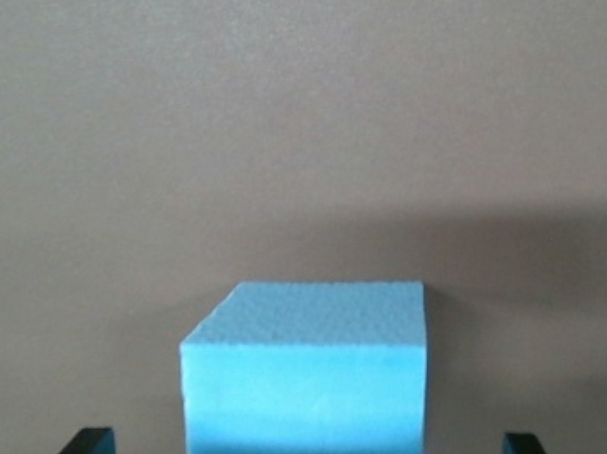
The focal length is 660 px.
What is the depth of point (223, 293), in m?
0.213
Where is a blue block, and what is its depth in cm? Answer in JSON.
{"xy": [303, 373], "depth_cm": 14.7}
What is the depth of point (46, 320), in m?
0.220
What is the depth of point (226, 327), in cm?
16.3
